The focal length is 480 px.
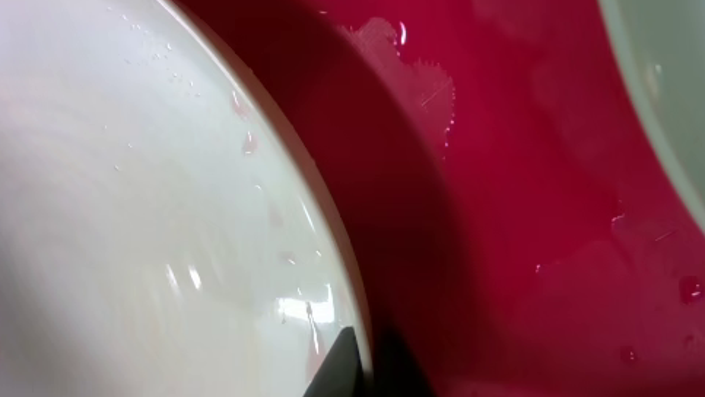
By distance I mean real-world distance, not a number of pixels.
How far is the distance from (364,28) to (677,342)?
0.073 m

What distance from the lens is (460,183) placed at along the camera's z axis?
0.263ft

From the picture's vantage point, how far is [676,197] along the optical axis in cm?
6.9

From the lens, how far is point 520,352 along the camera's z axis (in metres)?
0.088

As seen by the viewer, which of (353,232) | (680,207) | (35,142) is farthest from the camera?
(35,142)

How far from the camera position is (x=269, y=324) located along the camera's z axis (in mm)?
105

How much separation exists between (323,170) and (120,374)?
3.47 inches

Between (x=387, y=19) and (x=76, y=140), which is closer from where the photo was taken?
(x=387, y=19)

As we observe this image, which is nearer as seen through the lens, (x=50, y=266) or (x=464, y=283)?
(x=464, y=283)

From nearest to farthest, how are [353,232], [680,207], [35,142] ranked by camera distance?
1. [680,207]
2. [353,232]
3. [35,142]

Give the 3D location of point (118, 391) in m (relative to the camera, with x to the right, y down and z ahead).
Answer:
(-0.064, 0.053, 0.134)

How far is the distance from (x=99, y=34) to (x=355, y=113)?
0.059 metres

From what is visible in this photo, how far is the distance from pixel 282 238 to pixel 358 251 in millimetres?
16

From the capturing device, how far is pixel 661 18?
6.2 centimetres

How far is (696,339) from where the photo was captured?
0.075 meters

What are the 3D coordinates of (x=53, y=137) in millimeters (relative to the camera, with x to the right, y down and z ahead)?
(-71, -15, 114)

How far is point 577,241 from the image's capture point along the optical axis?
3.03 inches

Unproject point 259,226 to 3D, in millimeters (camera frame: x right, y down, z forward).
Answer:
(-19, 6, 98)

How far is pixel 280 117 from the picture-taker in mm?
88

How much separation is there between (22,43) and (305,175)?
0.076 metres

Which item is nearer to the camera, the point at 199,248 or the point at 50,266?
the point at 199,248

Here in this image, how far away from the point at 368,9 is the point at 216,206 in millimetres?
52

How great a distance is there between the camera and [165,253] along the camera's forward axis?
0.369ft
